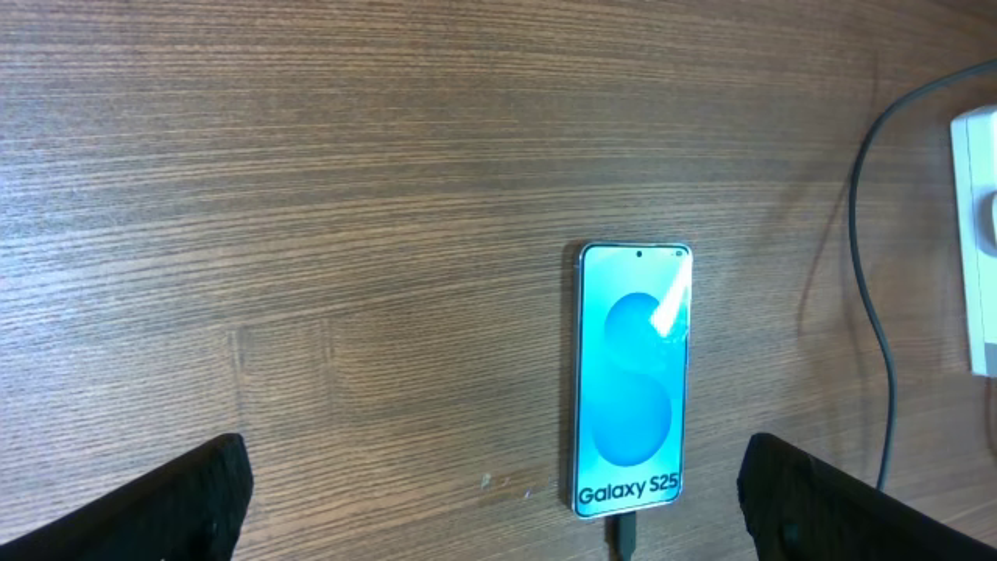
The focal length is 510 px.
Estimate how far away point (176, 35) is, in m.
0.195
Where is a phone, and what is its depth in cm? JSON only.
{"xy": [634, 275], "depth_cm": 26.6}
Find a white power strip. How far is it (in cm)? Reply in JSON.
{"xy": [974, 125], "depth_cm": 35.5}
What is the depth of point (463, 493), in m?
0.248
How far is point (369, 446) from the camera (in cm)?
23.1
